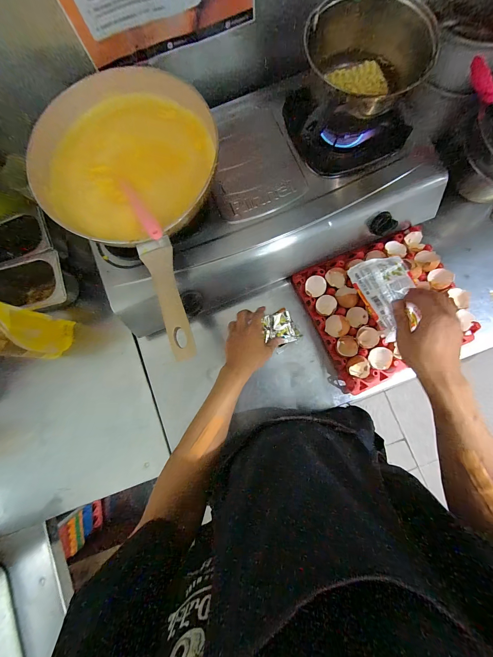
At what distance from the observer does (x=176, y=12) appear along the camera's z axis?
0.410 m

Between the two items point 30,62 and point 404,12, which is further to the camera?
point 30,62

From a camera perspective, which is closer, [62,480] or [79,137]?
[79,137]

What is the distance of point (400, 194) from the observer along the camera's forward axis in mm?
525

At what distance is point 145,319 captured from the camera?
571 millimetres

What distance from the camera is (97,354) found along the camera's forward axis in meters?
0.607

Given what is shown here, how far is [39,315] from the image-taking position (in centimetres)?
50.4

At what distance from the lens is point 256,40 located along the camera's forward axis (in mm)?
498

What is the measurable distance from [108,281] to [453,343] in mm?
575

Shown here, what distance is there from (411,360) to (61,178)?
23.86 inches

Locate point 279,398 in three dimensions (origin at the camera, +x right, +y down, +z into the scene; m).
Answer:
(0.068, 0.145, 0.550)

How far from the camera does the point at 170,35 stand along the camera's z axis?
435mm

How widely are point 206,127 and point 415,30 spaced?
0.361 meters

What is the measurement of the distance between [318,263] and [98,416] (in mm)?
610

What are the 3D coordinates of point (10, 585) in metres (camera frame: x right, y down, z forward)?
(-0.478, 0.521, 0.536)

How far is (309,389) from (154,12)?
686 millimetres

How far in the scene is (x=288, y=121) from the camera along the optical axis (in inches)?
21.03

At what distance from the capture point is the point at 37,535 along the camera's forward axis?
55.7 cm

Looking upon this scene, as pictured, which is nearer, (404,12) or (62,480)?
(404,12)

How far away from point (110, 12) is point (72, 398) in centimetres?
69.6

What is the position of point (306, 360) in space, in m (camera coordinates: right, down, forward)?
(0.128, 0.068, 0.567)
